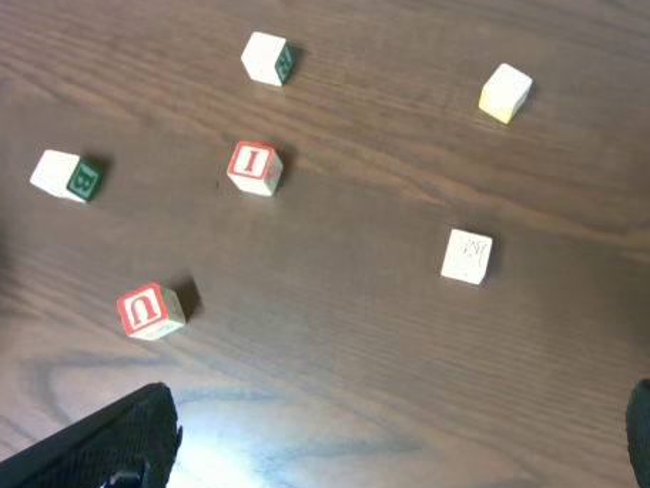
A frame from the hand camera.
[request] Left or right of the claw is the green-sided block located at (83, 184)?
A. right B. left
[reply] B.
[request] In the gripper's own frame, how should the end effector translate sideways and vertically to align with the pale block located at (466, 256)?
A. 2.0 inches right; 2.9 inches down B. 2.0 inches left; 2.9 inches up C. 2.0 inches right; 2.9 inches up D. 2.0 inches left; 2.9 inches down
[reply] A.
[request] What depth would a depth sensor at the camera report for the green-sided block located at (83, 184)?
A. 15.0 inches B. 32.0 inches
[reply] A.
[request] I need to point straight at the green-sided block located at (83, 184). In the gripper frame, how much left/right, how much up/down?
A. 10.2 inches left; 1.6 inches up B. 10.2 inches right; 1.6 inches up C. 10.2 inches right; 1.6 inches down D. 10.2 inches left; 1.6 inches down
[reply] D.
